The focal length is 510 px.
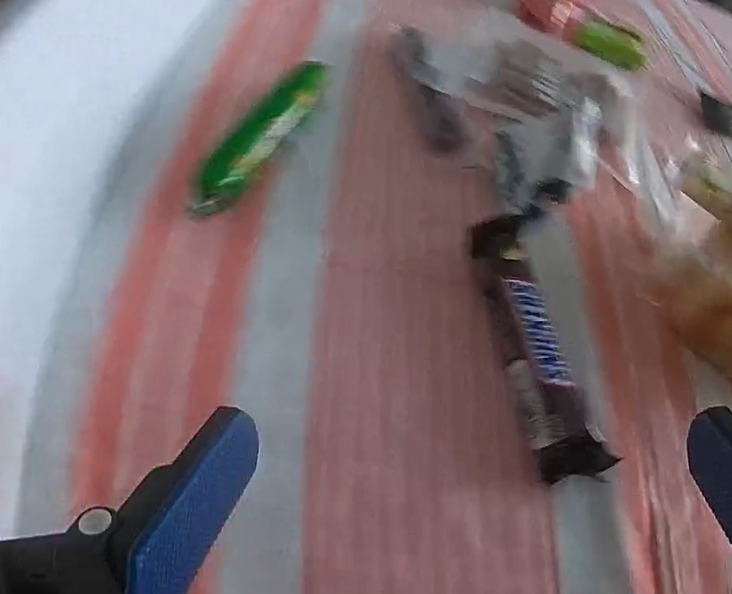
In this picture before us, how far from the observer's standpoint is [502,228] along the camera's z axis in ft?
0.665

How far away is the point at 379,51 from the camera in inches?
10.98

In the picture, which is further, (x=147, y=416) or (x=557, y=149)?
(x=557, y=149)

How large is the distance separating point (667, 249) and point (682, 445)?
0.355 feet

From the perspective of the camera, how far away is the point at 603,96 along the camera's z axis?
26.2cm

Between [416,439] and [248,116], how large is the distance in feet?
0.481

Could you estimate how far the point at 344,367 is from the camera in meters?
0.179

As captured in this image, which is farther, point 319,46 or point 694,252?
point 319,46

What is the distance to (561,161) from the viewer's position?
204mm

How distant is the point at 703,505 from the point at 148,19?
32.7 cm

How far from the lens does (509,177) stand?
22.9 centimetres

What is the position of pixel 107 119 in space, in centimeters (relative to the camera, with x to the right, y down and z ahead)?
(-11.4, -7.2, 18.9)

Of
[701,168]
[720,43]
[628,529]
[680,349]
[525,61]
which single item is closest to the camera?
[628,529]

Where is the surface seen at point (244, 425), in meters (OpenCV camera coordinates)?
(-0.029, 0.030, 0.113)

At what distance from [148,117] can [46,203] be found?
3.64 inches

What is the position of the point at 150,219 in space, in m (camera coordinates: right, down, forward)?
(-0.091, -0.030, 0.198)

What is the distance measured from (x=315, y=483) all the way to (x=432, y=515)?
39 millimetres

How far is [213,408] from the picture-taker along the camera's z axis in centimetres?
16.5

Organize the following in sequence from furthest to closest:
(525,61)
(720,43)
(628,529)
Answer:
1. (720,43)
2. (525,61)
3. (628,529)

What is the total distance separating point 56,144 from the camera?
15.1 centimetres

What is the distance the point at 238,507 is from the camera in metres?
0.149

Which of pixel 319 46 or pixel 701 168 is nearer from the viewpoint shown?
pixel 701 168

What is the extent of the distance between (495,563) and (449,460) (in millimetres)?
39
